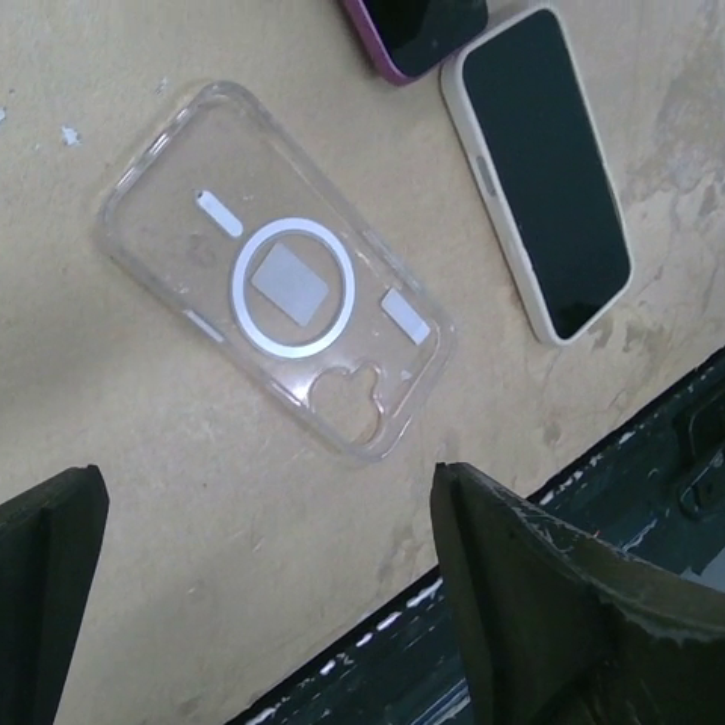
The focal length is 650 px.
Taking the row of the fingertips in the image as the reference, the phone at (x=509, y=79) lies above it.
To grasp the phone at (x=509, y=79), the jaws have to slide right.
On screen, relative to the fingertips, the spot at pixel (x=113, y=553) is lower.
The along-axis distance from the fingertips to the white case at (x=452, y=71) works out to 193 mm.
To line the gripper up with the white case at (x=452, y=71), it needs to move 70 mm right.
